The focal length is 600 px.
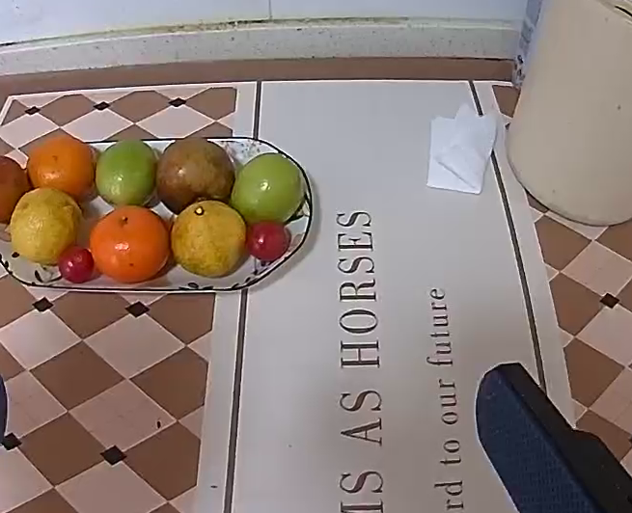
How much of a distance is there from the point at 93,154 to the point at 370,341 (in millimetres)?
282

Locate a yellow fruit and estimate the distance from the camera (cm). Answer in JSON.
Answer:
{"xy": [44, 224], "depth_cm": 42.3}

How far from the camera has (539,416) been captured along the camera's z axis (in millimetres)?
101

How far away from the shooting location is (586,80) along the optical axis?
1.314 feet

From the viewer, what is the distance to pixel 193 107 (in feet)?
1.908

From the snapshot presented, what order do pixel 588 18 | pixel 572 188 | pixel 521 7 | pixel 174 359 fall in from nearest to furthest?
pixel 588 18
pixel 174 359
pixel 572 188
pixel 521 7

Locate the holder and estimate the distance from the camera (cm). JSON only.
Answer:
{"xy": [615, 114], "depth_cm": 40.2}

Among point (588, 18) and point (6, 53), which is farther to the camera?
point (6, 53)

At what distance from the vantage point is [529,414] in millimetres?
102

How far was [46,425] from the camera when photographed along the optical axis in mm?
397

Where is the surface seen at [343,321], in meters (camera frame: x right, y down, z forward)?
(0.021, 0.049, 0.451)

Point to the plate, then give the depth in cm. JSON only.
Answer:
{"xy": [12, 264], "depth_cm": 44.6}

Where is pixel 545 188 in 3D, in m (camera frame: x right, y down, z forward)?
(0.203, -0.055, 0.494)

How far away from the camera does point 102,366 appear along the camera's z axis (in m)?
0.426

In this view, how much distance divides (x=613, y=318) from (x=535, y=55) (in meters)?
0.225

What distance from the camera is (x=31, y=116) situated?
1.902 ft

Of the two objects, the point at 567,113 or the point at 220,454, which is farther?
the point at 567,113

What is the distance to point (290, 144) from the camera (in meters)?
0.553

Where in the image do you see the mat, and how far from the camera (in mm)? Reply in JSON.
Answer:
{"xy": [340, 413], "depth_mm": 411}

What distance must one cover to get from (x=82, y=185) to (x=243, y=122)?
0.173m

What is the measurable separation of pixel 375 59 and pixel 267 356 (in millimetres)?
357
